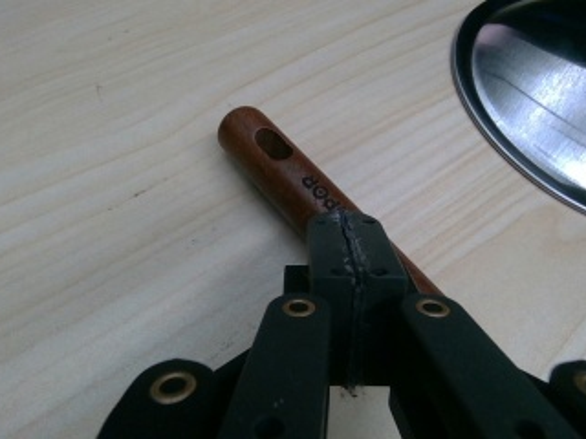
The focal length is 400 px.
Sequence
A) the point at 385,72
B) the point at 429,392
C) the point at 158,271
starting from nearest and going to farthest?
the point at 429,392
the point at 158,271
the point at 385,72

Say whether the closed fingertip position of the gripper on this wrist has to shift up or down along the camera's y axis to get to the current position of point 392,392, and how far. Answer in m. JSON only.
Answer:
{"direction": "down", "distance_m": 0.027}

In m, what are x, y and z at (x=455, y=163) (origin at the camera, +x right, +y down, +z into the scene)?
(0.061, -0.021, 0.146)

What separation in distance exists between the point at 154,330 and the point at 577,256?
13.7 centimetres

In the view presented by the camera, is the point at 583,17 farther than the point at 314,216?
Yes

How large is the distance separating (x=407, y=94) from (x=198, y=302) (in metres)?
0.115

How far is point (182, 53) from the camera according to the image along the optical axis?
6.59 inches

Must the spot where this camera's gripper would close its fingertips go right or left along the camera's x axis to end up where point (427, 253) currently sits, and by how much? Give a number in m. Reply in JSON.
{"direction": "right", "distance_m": 0.031}

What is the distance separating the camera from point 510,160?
0.146 metres

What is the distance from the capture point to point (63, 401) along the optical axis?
10.5cm

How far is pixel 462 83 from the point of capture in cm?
16.2

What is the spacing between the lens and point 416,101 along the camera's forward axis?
0.160 m

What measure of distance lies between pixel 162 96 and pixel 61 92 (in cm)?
3.9

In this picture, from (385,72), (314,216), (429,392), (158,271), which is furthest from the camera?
(385,72)

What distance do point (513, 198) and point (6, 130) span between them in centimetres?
18.5

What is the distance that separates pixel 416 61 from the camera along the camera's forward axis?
0.561 feet

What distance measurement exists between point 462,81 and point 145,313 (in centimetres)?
14.9

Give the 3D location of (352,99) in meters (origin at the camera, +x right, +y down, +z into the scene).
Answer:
(0.024, -0.048, 0.159)

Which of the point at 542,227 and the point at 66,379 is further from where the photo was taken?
the point at 542,227

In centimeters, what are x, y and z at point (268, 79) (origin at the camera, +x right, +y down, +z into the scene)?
(-1.0, -5.7, 16.2)

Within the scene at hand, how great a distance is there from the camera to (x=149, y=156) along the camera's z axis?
0.142 m

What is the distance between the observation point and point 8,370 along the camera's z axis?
10.8 centimetres

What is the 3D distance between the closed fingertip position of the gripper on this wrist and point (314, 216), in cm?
1.9

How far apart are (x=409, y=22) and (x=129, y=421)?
0.193 m

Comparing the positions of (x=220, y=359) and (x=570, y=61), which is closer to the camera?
(x=220, y=359)

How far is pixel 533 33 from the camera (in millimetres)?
177

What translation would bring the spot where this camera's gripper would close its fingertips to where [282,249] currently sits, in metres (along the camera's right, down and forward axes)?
(-0.016, 0.002, 0.014)
